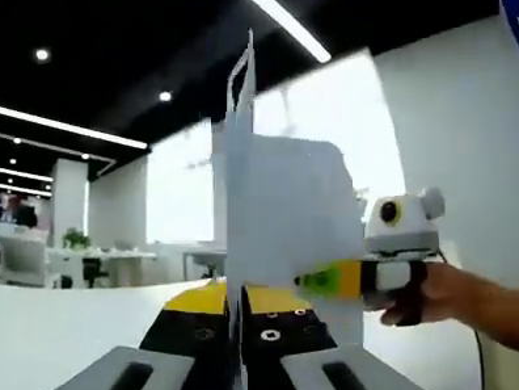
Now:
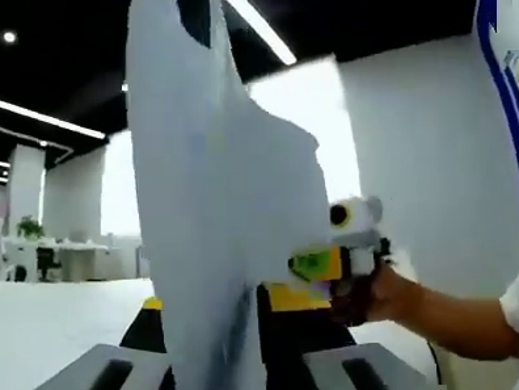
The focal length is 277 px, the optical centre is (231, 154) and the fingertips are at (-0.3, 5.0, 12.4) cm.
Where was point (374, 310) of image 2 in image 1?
[428, 310]
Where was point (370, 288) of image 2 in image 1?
[419, 288]
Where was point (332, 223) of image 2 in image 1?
[383, 221]
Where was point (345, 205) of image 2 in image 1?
[396, 202]
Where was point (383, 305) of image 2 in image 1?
[440, 304]
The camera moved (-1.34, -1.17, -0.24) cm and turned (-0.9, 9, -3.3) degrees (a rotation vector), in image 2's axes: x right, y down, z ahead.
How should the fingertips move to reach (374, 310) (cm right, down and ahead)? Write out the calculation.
In image 1: (428, 310)
Lens distortion: too large to triangulate
Depth ≈ 26.2 cm
Right of the camera ≈ 17.2 cm
Down from the camera ≈ 18.8 cm
From the fingertips = (right, down, depth) - fingertips = (17.2, 18.8, 26.2) - (-0.3, 5.0, 12.4) = (17.5, 13.8, 13.8) cm
Between the fingers? no
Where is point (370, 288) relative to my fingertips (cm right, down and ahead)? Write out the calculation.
In image 1: (419, 288)
Lens distortion: too large to triangulate
Depth ≈ 26.0 cm
Right of the camera ≈ 15.8 cm
Down from the camera ≈ 15.2 cm
From the fingertips = (right, down, depth) - fingertips = (15.8, 15.2, 26.0) - (-0.3, 5.0, 12.4) = (16.1, 10.2, 13.6) cm
Between the fingers? no
